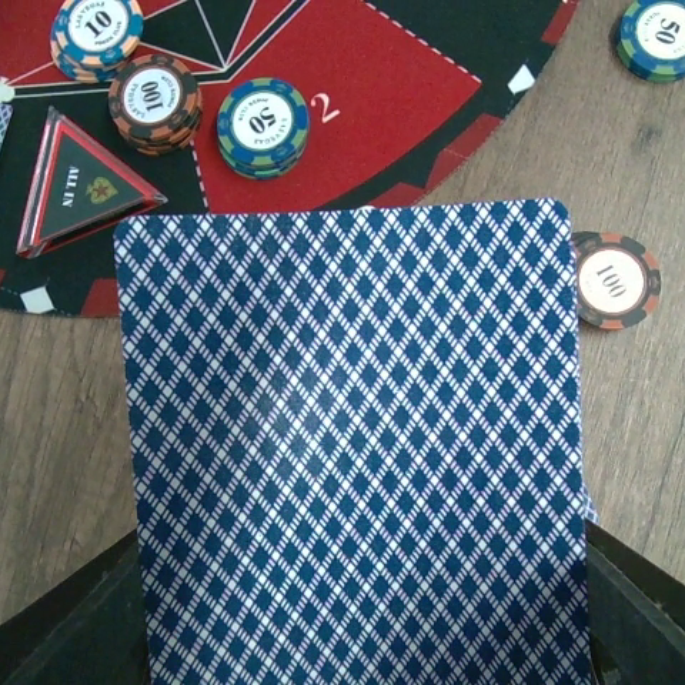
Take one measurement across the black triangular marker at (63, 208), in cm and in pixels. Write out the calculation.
Real size ≈ 6.0 cm
Endpoints: (25, 256), (109, 152)
Size in the image = √((109 - 25)² + (256 - 152)²) = 134 px
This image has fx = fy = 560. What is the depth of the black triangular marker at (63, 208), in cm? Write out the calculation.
Depth = focal length · real size / size in the image = 560 · 6.0 / 134 = 25.1 cm
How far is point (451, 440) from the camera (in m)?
0.08
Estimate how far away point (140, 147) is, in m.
0.25
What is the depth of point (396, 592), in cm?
7.2
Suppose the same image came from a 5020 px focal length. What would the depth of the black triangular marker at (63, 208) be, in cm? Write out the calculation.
Depth = focal length · real size / size in the image = 5020 · 6.0 / 134 = 224.8 cm
